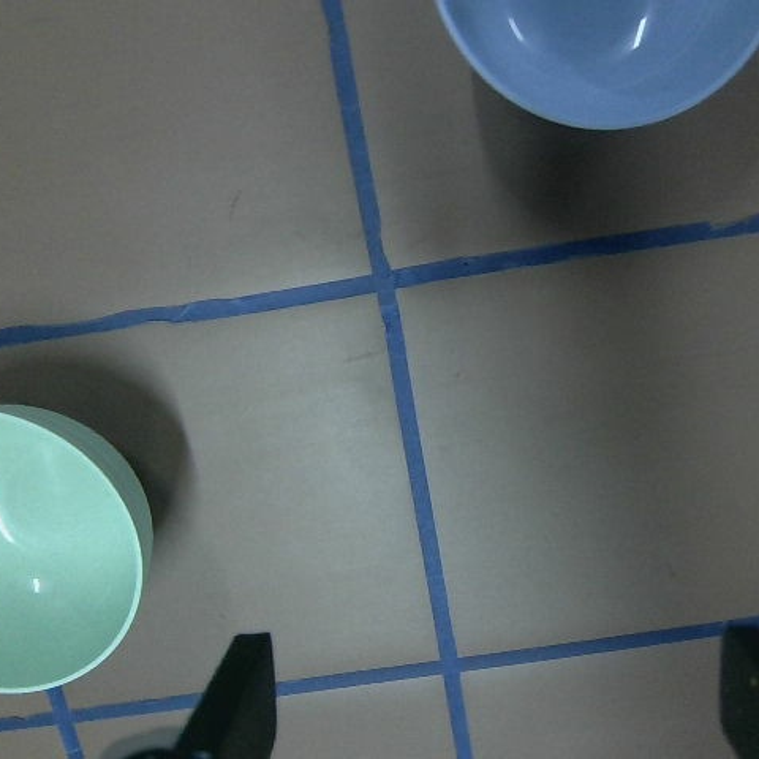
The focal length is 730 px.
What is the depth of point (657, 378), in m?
0.408
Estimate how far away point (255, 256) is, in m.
0.391
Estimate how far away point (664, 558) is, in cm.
43.3
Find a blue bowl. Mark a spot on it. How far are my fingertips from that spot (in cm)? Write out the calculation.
Where the fingertips would meet: at (492, 645), depth: about 16.0 cm
Blue bowl: at (592, 64), depth: about 35.9 cm
Ahead = object depth - fingertip depth = 35.9 - 16.0 = 19.9 cm
Right of the fingertips: about 6.4 cm
Down from the fingertips: about -21.3 cm
Straight-line distance = sqrt(ahead^2 + right^2 + down^2) = sqrt(19.9^2 + 6.4^2 + (-21.3)^2) = 29.8 cm
